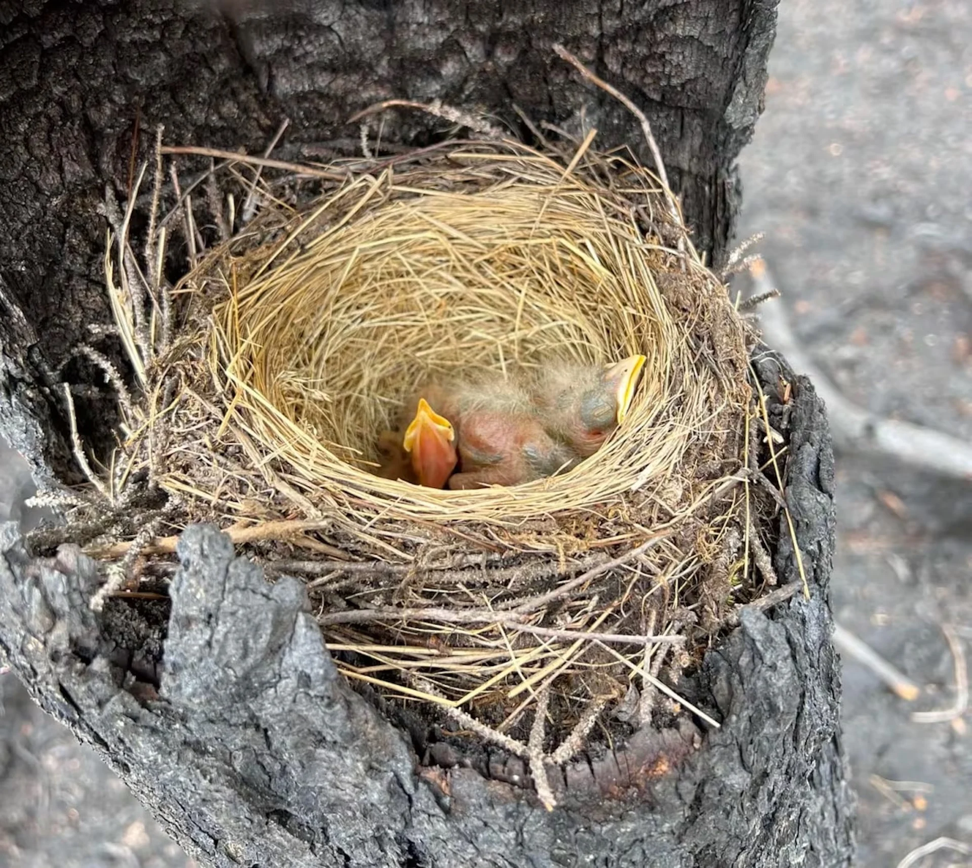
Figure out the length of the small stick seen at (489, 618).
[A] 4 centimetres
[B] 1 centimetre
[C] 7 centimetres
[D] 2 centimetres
[C] 7 centimetres
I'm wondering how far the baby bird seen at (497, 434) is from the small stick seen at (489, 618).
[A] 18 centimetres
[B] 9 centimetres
[B] 9 centimetres
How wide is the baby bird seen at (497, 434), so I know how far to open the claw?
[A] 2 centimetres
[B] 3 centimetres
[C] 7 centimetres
[B] 3 centimetres
